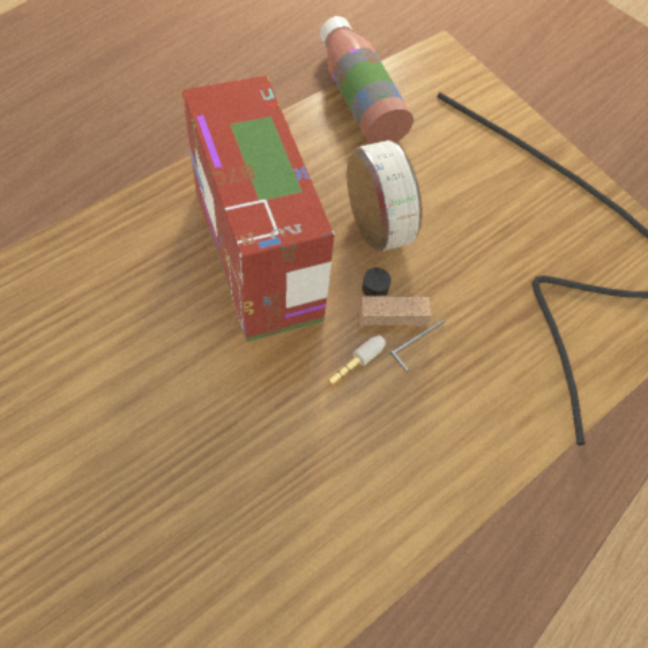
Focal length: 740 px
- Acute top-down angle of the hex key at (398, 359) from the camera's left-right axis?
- 35°
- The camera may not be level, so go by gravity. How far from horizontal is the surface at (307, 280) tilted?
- 90°
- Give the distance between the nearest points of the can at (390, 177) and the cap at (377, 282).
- 14 mm
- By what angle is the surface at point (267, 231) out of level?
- 0°
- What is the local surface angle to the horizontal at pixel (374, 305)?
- 0°
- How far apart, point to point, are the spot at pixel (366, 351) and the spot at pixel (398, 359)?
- 29 mm
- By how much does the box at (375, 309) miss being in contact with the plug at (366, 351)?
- 13 mm
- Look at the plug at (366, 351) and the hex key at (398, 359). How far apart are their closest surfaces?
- 7 mm
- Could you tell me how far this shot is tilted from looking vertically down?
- 29°
